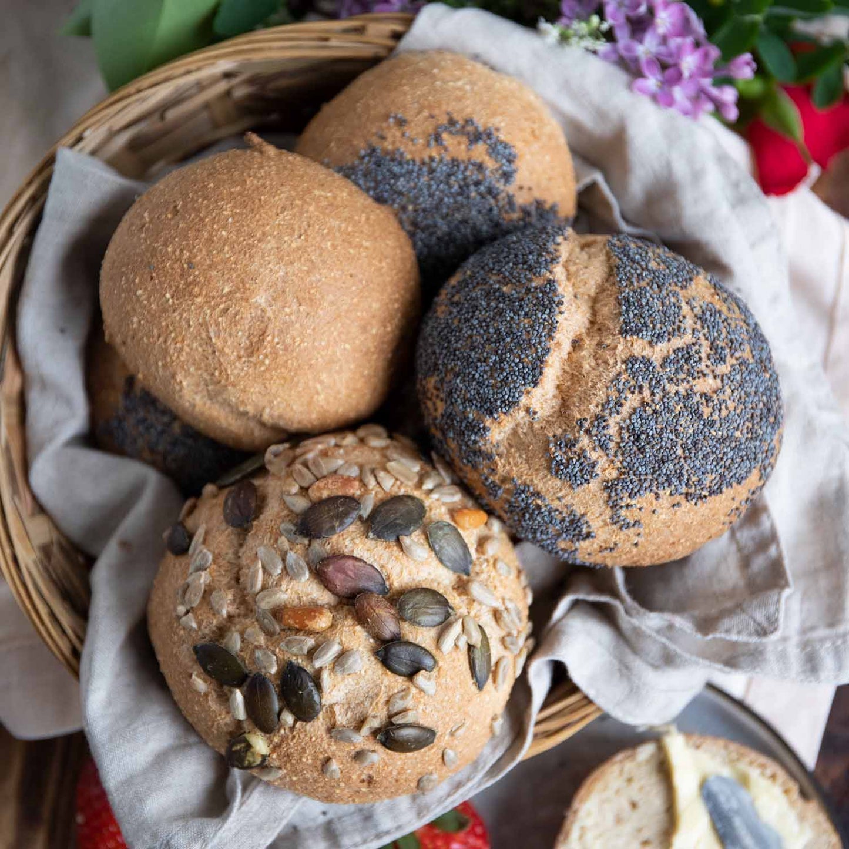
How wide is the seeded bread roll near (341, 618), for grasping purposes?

I'd estimate 8.9 cm.

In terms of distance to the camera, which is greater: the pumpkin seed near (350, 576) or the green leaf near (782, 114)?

The green leaf.

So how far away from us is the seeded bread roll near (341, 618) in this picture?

Close to 29.4 cm.

